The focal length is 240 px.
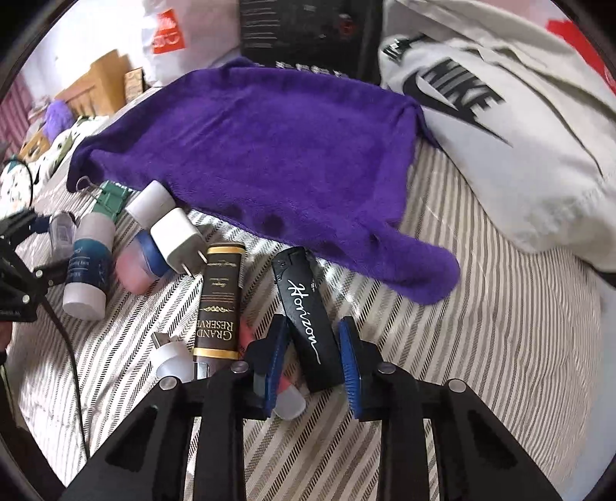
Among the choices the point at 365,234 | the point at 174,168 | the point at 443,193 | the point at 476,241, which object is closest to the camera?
the point at 365,234

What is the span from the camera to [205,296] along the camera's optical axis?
0.359 feet

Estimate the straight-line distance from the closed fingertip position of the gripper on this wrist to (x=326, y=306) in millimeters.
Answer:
13

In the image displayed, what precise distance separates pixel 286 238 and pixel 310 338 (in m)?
0.060

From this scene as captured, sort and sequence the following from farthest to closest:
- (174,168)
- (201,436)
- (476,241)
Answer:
1. (476,241)
2. (174,168)
3. (201,436)

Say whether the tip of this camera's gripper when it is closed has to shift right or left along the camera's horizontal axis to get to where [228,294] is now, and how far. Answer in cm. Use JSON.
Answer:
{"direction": "left", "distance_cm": 4.3}

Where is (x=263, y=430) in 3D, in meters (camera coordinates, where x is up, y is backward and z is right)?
(-0.087, -0.097, -0.025)

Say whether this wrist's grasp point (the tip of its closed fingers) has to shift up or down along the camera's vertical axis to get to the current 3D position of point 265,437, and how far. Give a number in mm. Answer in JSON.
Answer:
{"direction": "down", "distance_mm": 54}

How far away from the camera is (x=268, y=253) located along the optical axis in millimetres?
145

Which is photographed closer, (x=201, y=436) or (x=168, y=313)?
(x=201, y=436)

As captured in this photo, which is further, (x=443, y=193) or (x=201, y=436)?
(x=443, y=193)

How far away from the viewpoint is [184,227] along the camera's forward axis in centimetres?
12.3

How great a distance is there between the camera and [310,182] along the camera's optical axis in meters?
0.169

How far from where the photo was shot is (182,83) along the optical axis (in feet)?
0.777

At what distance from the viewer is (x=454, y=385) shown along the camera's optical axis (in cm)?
6.2

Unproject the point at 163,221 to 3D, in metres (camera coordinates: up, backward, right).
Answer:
(0.025, -0.124, -0.093)

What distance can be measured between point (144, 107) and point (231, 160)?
19.8 centimetres

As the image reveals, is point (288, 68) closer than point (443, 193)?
No

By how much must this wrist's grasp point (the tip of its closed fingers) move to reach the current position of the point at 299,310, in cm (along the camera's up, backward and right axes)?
(1.2, 1.1, -0.8)

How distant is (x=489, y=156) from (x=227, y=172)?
219mm

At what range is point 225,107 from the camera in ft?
0.738

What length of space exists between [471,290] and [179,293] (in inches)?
7.64

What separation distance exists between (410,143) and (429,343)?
0.141m

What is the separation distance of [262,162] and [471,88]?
7.84 inches

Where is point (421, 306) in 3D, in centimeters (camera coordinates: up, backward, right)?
(-2.7, -13.2, 6.7)

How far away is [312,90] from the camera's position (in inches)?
8.92

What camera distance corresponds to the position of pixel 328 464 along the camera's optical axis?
0.293ft
